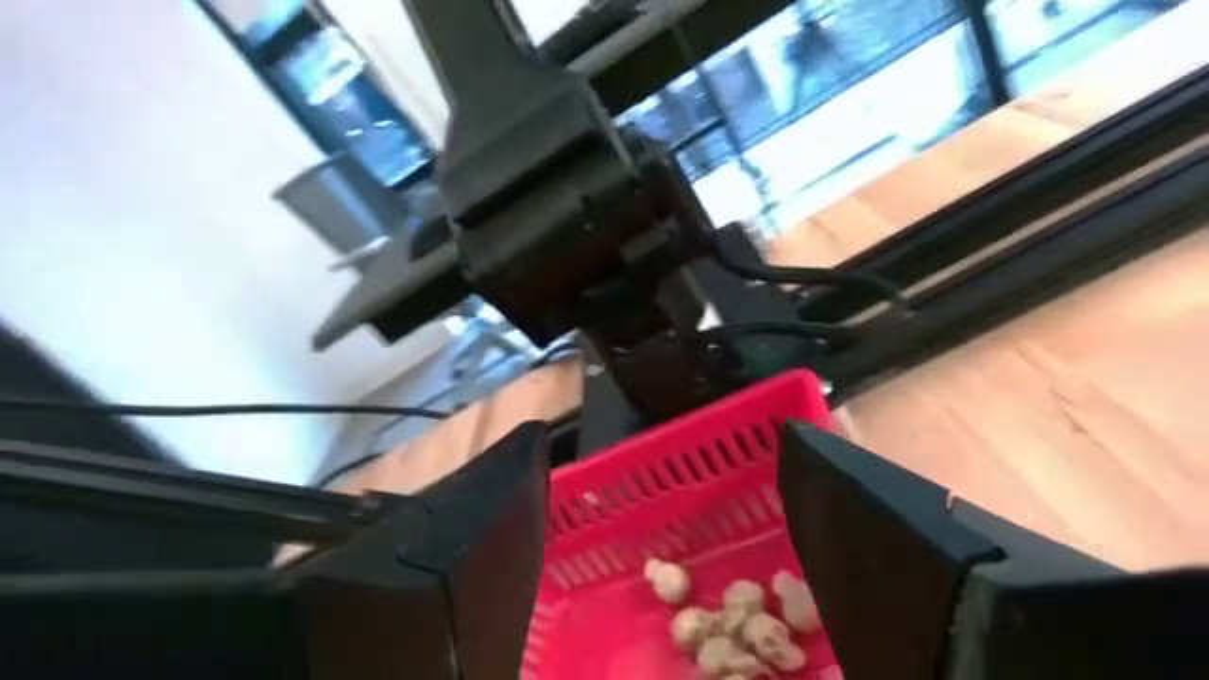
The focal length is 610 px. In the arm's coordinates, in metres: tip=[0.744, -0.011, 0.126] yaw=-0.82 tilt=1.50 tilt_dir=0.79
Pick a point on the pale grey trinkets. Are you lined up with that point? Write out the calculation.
Pale grey trinkets: pixel (728, 614)
Going straight down, the gripper lands: below the image
Error right in the image ≈ -0.032 m
Error up in the image ≈ 0.053 m
Image right, in the arm's axes = (cos(yaw), sin(yaw)) = (cos(-0.82), sin(-0.82)) = (0.682, -0.731)
Image up, in the arm's axes = (-sin(yaw), cos(yaw)) = (0.731, 0.682)
Move = error right × image right + error up × image up = -0.032 × (0.682, -0.731) + 0.053 × (0.731, 0.682) = (0.017, 0.060) m
Goal = tip + move = (0.744, -0.011) + (0.017, 0.060) = (0.761, 0.049) m
Distance to move = √(0.017² + 0.060²) = 0.062 m
Lined up (within 0.02 m)? 0.062 ≥ 0.02, so no
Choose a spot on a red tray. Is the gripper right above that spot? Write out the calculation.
Red tray: pixel (758, 408)
Going straight down, the gripper lands: below the image
Error right in the image ≈ 0.008 m
Error up in the image ≈ 0.089 m
Image right, in the arm's axes = (cos(yaw), sin(yaw)) = (cos(-0.82), sin(-0.82)) = (0.682, -0.731)
Image up, in the arm's axes = (-sin(yaw), cos(yaw)) = (0.731, 0.682)
Move = error right × image right + error up × image up = 0.008 × (0.682, -0.731) + 0.089 × (0.731, 0.682) = (0.071, 0.055) m
Goal = tip + move = (0.744, -0.011) + (0.071, 0.055) = (0.815, 0.044) m
Distance to move = √(0.071² + 0.055²) = 0.090 m
Lined up (within 0.02 m)? 0.090 ≥ 0.02, so no
